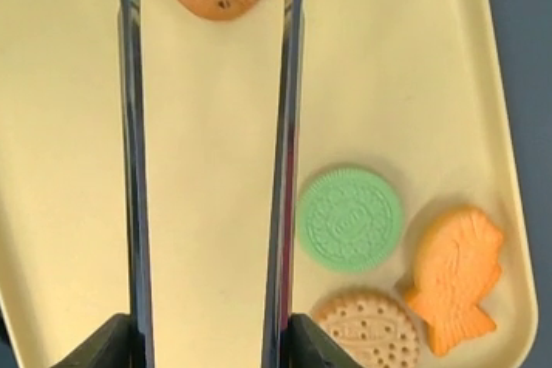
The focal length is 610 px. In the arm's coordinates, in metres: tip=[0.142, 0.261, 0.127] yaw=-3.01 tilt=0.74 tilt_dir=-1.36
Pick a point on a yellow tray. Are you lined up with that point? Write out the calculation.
Yellow tray: pixel (402, 98)
Going straight down, the gripper lands at: (232, 253)
Gap right in the image ≈ 0.069 m
Gap up in the image ≈ 0.065 m
Image right, in the arm's axes = (cos(yaw), sin(yaw)) = (cos(-3.01), sin(-3.01)) = (-0.991, -0.131)
Image up, in the arm's axes = (-sin(yaw), cos(yaw)) = (0.131, -0.991)
Move = gap right × image right + gap up × image up = 0.069 × (-0.991, -0.131) + 0.065 × (0.131, -0.991) = (-0.060, -0.073) m
New position = tip + move = (0.142, 0.261) + (-0.060, -0.073) = (0.082, 0.188) m
Length of the move = √((-0.060)² + (-0.073)²) = 0.094 m
Lined up (within 0.02 m)? 0.094 ≥ 0.02, so no
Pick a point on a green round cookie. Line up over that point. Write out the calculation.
Green round cookie: pixel (351, 214)
Going straight down, the gripper lands at: (232, 253)
Gap right in the image ≈ 0.049 m
Gap up in the image ≈ 0.019 m
Image right, in the arm's axes = (cos(yaw), sin(yaw)) = (cos(-3.01), sin(-3.01)) = (-0.991, -0.131)
Image up, in the arm's axes = (-sin(yaw), cos(yaw)) = (0.131, -0.991)
Move = gap right × image right + gap up × image up = 0.049 × (-0.991, -0.131) + 0.019 × (0.131, -0.991) = (-0.046, -0.025) m
New position = tip + move = (0.142, 0.261) + (-0.046, -0.025) = (0.096, 0.236) m
Length of the move = √((-0.046)² + (-0.025)²) = 0.052 m
Lined up before moving (within 0.02 m)? 0.052 ≥ 0.02, so no
